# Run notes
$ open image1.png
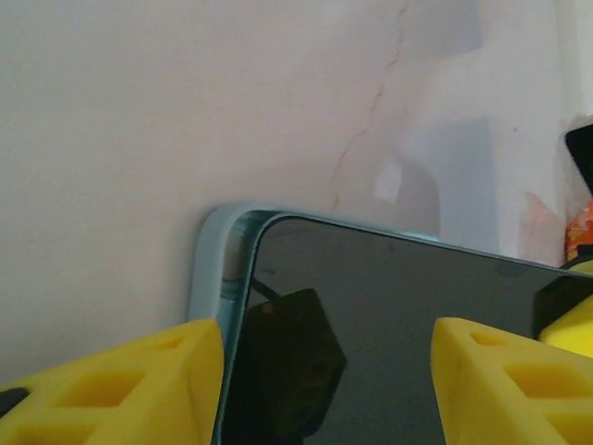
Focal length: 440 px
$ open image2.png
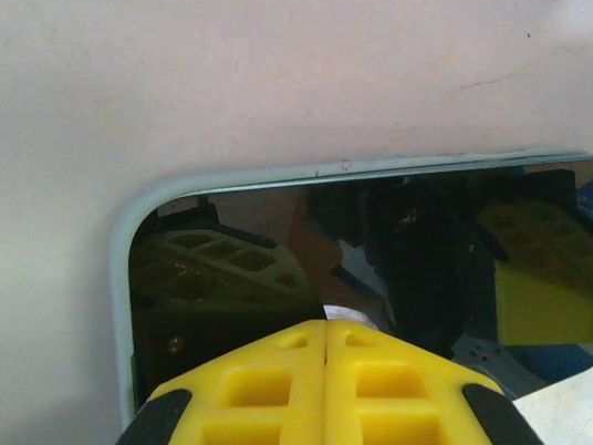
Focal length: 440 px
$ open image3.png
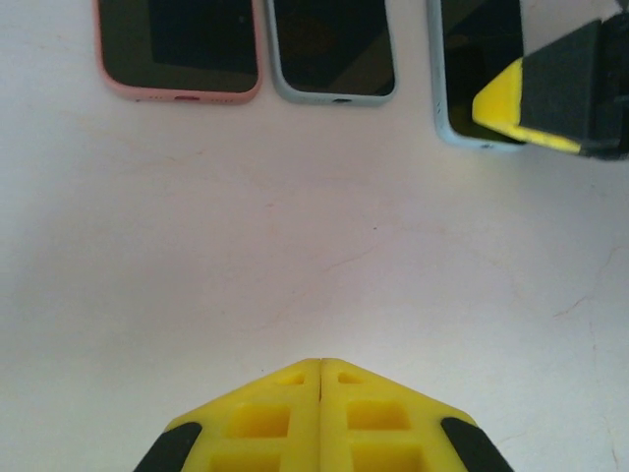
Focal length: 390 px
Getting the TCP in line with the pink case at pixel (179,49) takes 2.6 in left and 2.9 in up.
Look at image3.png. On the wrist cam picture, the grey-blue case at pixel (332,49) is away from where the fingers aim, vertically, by 2.8 in up.
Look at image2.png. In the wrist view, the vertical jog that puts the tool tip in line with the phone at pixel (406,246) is 0.5 in up.
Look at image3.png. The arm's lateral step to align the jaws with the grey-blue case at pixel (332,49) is 0.3 in right.
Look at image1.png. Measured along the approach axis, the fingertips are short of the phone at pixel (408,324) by 1.4 in.
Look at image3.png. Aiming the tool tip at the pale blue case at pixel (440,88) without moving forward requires 3.0 in right and 2.0 in up.
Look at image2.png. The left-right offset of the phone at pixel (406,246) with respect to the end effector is 0.8 in right.
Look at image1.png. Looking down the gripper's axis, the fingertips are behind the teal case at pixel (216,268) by 1.0 in.
